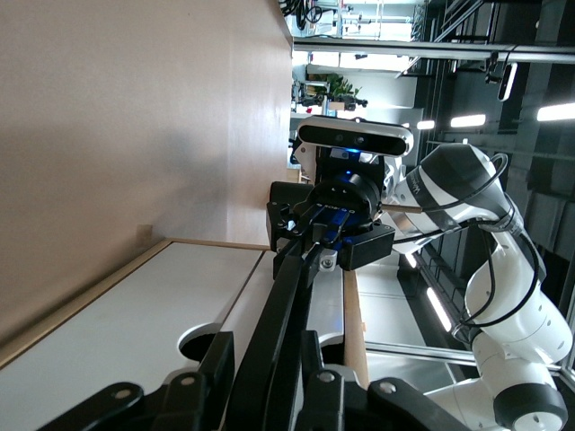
The photo places point <135, 162> at a depth of thirty-two centimetres.
The straight-line distance between point <126, 365> and the handle at <283, 304> is ten centimetres.
From point <240, 278> to point <100, 219> it is twelve centimetres.
